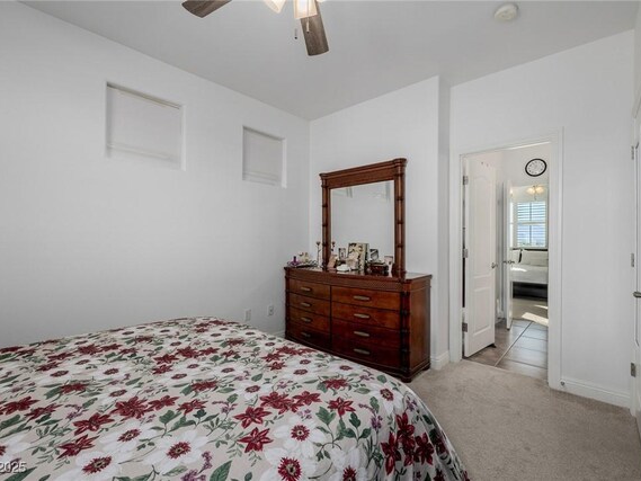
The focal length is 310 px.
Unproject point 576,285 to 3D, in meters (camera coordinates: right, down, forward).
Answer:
(1.98, 0.35, 2.37)

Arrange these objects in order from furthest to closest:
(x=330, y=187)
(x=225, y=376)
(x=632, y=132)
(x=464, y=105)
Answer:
1. (x=330, y=187)
2. (x=464, y=105)
3. (x=632, y=132)
4. (x=225, y=376)

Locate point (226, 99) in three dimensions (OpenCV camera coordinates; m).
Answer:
(-0.94, -1.42, 3.11)

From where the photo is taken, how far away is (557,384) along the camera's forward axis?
2.44 metres

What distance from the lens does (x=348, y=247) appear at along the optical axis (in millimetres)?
3382

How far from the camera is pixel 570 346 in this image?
2.39 metres

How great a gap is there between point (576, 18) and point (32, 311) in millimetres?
4117

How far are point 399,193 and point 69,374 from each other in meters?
2.66

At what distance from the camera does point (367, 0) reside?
195cm

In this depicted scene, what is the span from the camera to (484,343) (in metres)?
3.35

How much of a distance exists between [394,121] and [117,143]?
2498mm

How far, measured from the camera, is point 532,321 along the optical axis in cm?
435

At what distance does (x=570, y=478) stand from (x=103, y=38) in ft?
13.3

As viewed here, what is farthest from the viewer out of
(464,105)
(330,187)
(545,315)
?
(545,315)

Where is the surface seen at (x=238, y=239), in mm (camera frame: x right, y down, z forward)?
(-854, -12, 3203)

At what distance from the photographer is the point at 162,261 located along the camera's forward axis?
2.66 meters

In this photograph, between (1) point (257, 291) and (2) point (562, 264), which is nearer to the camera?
(2) point (562, 264)

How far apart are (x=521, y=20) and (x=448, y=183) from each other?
1322 millimetres

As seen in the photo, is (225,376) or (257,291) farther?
(257,291)

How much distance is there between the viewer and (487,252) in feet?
11.4

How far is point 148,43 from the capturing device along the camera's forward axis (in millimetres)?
2413

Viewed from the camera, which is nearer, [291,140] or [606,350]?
[606,350]

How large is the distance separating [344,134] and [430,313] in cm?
218
